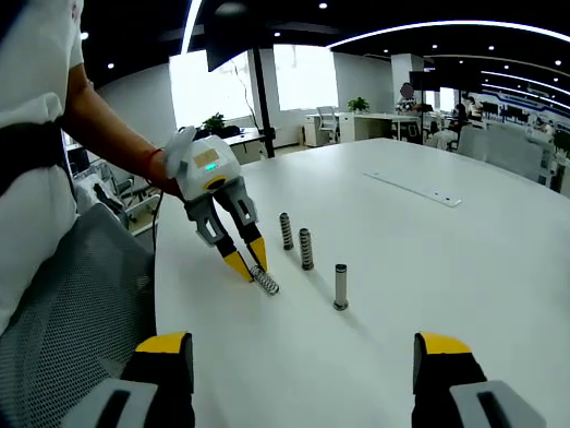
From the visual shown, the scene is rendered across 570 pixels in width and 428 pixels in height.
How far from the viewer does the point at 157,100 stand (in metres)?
3.618

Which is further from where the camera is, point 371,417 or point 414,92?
point 414,92

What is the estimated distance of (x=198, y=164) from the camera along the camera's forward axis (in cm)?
22.7

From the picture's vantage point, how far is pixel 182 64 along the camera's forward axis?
11.605 feet

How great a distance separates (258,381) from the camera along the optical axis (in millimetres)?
168

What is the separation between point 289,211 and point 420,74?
3.762 meters

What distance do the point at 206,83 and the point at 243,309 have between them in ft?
15.668

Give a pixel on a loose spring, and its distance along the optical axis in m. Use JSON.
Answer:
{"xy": [265, 280], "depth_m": 0.288}

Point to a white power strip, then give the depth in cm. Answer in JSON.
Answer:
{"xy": [414, 189], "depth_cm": 50.1}

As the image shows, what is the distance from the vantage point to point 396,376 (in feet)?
0.486

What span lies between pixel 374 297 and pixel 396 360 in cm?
8.7

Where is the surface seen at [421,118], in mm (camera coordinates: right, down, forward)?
(2170, -1609, 3051)

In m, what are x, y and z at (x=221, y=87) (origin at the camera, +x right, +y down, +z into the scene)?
(-1.305, -2.531, 4.019)

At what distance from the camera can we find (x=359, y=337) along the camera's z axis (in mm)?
197

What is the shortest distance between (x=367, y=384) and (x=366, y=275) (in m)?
0.149

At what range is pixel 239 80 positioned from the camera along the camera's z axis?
3.995m

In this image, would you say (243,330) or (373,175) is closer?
(243,330)

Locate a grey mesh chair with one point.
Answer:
(60, 320)

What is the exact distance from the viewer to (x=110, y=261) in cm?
28.2

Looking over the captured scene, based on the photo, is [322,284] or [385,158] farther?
[385,158]
